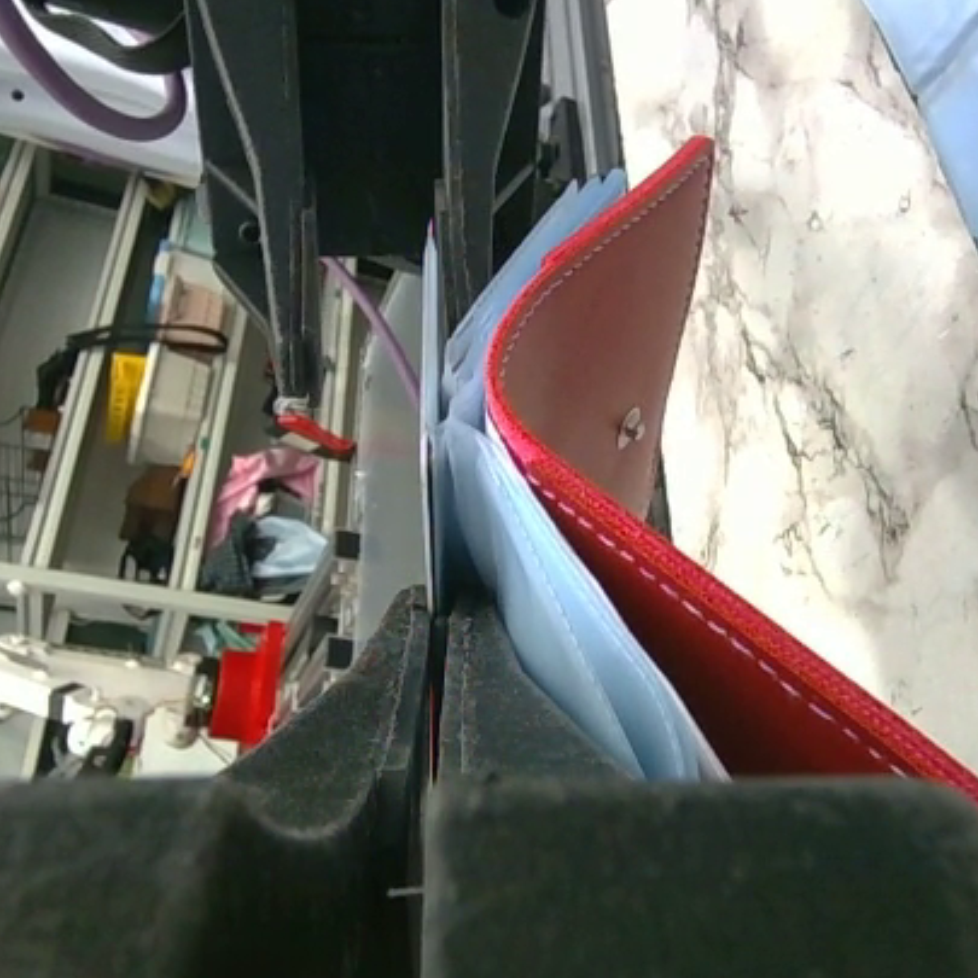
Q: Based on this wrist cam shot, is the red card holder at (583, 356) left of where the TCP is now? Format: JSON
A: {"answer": false}
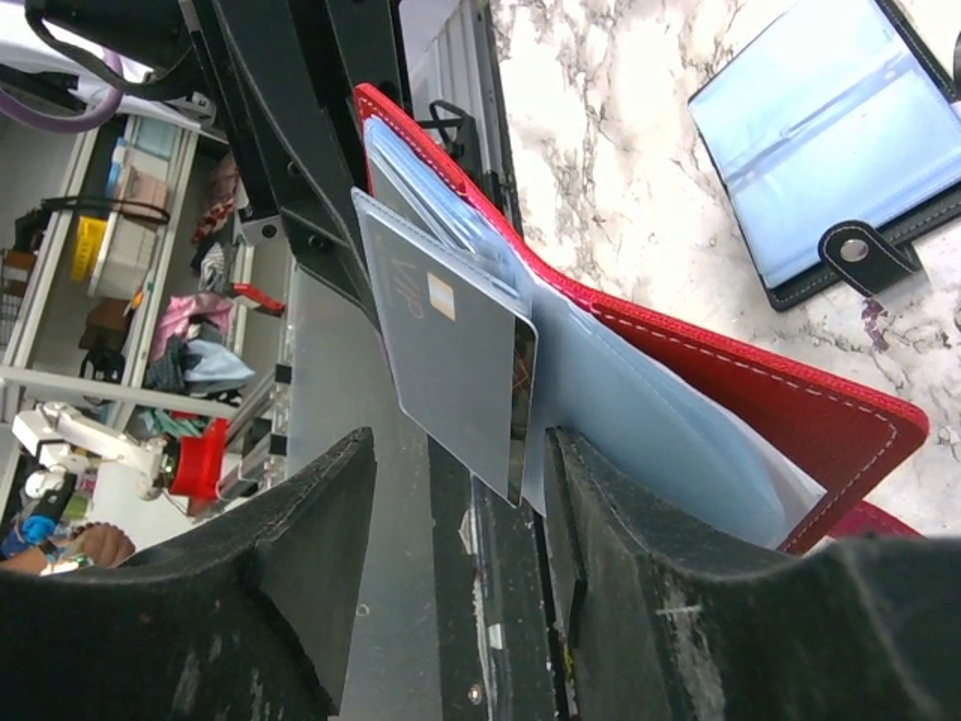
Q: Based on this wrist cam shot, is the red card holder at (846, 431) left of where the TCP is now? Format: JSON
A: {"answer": false}
